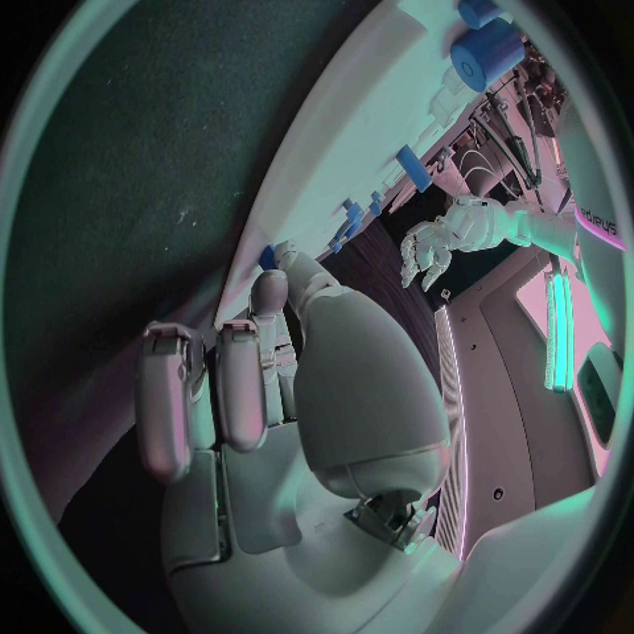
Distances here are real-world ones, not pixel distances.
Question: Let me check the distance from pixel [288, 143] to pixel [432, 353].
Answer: 2321 mm.

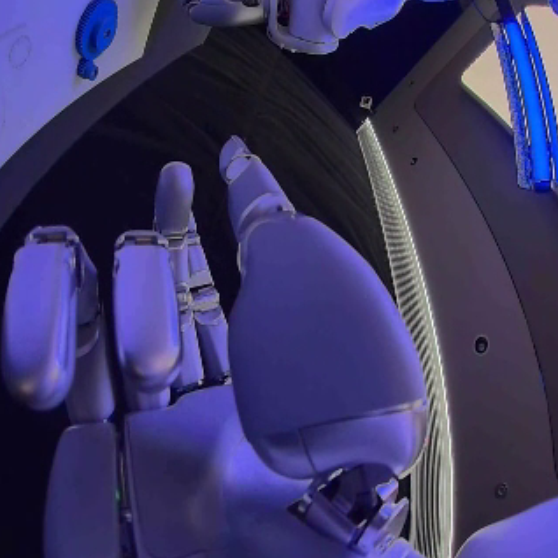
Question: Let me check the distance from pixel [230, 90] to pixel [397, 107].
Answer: 2114 mm.

